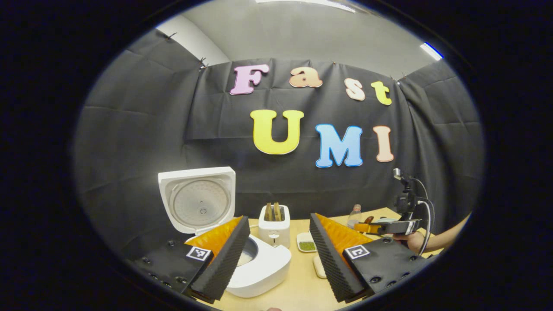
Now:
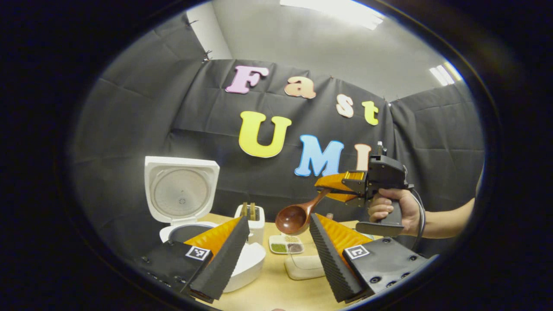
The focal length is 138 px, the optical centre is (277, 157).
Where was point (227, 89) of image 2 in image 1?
[231, 92]
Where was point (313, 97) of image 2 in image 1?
[320, 86]
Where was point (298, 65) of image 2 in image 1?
[298, 56]
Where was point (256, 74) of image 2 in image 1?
[257, 72]
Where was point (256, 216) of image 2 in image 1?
[281, 216]
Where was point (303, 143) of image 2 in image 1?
[320, 133]
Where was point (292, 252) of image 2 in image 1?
hidden
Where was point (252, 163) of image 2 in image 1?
[271, 161]
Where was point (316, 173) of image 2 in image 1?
[338, 163]
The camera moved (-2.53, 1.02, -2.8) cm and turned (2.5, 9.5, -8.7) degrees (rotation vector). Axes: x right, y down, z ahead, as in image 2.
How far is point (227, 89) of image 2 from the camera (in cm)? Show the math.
Same point in image 1: (231, 92)
Lens distortion: too large to triangulate
Depth by eye ~ 90.5 cm
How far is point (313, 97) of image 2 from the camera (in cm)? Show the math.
Same point in image 1: (320, 86)
Lens distortion: too large to triangulate
Depth by eye ~ 99.1 cm
